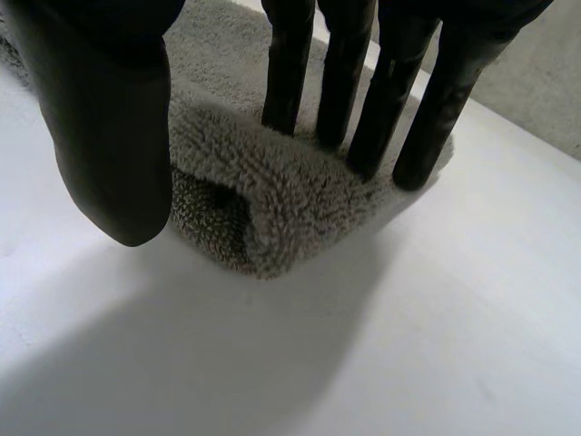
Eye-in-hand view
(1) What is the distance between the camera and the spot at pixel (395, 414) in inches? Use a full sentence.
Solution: The spot at pixel (395, 414) has a depth from the camera of 4.7 in.
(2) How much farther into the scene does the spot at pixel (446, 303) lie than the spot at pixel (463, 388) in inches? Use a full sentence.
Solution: The additional distance from the camera to the spot at pixel (446, 303), beyond the spot at pixel (463, 388), is 1.1 in.
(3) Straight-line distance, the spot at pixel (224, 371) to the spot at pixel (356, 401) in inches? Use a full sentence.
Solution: The spot at pixel (224, 371) and the spot at pixel (356, 401) are 1.8 in apart.
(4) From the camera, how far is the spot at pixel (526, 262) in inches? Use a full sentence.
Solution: The depth at the spot at pixel (526, 262) is 8.7 in.
